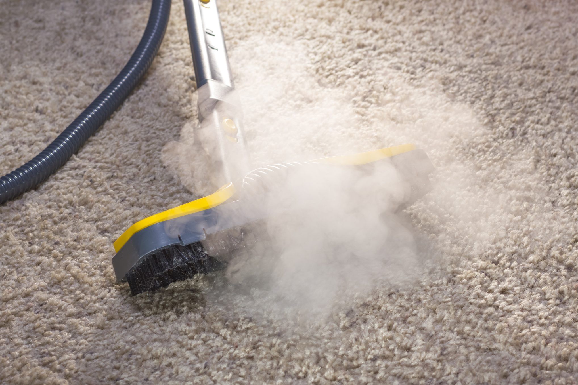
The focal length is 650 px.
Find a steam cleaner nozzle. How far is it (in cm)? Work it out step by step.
Pixel: (232, 213)
Edge pixels: (114, 264), (422, 151)
Size in pixels = sqrt((422 - 114)^2 + (264 - 151)^2) = 328 px
Actual size ≈ 28.0 cm
Distance from the camera = focal length * actual size / size in pixels = 650 * 28.0 / 328 = 55.5 cm
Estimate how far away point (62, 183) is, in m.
0.681
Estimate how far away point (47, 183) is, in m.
0.685
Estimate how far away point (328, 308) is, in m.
0.567
